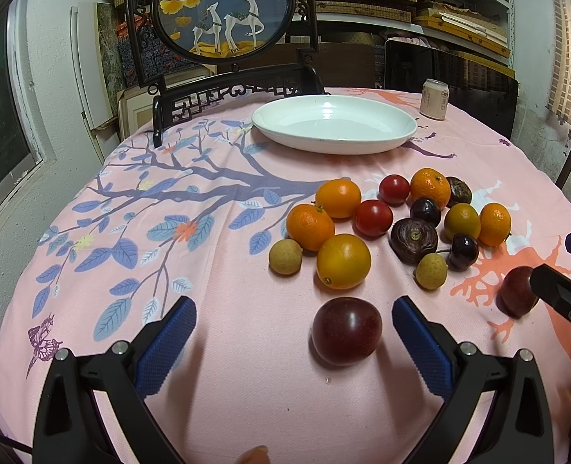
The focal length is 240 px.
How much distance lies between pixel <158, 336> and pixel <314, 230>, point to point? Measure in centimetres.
12 centimetres.
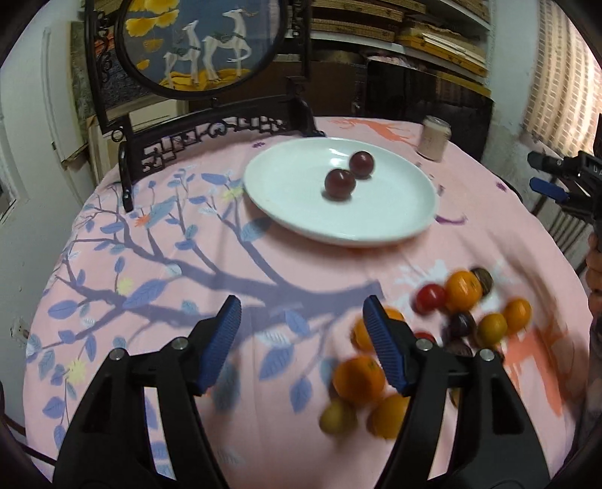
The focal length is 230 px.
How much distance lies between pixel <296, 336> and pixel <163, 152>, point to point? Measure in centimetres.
37 centimetres.
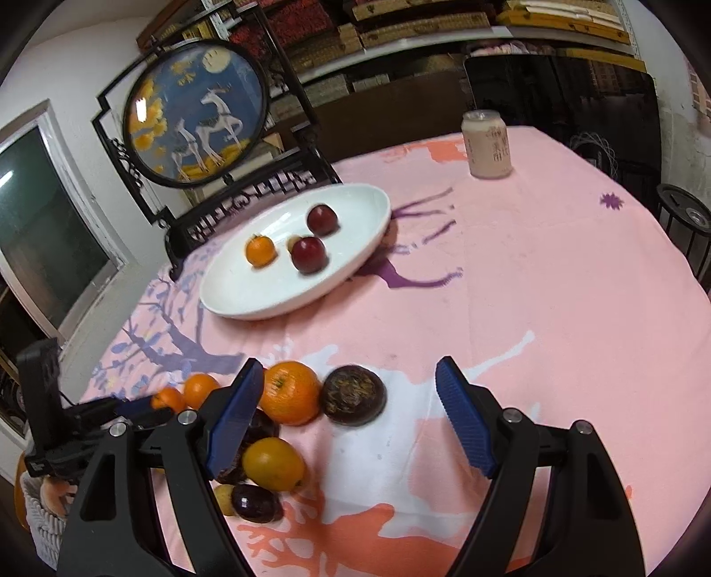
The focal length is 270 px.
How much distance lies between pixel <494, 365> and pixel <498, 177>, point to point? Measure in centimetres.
28 centimetres.
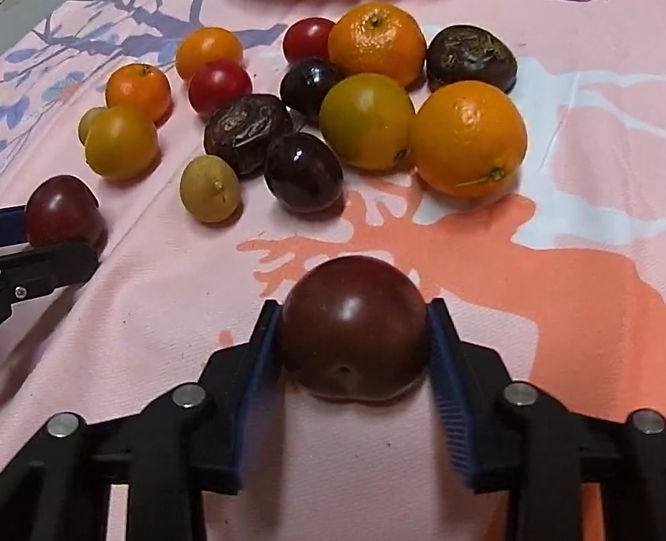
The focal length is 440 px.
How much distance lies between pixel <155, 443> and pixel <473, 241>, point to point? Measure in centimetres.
12 centimetres.
